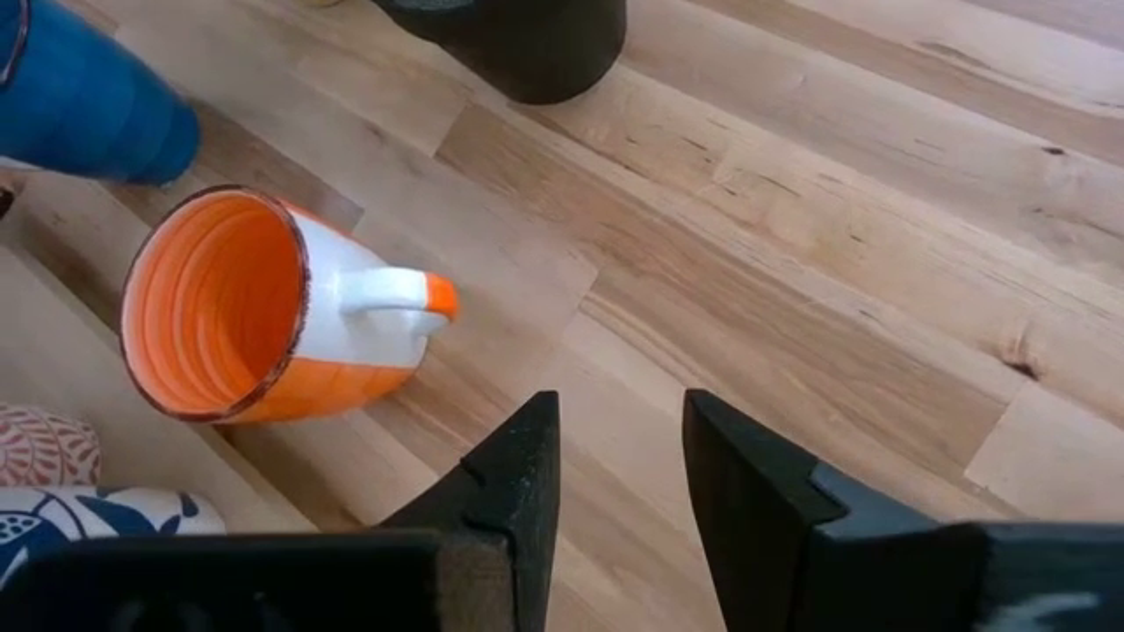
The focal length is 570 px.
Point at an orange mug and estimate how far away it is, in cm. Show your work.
Location: (322, 318)
Opposite edges: (229, 422), (326, 223)
Apparent span = sqrt((326 - 229)^2 + (422 - 223)^2) = 221 px
Real span ≈ 7.8 cm
Depth = focal length * real span / apparent span = 570 * 7.8 / 221 = 20.1 cm
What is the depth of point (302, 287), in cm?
19.4
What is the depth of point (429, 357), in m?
0.292
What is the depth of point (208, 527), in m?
0.240
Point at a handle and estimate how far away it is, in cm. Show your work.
Location: (383, 288)
Opposite edges: (339, 288), (455, 296)
Apparent span = sqrt((455 - 339)^2 + (296 - 288)^2) = 116 px
Real span ≈ 4.2 cm
Depth = focal length * real span / apparent span = 570 * 4.2 / 116 = 20.6 cm
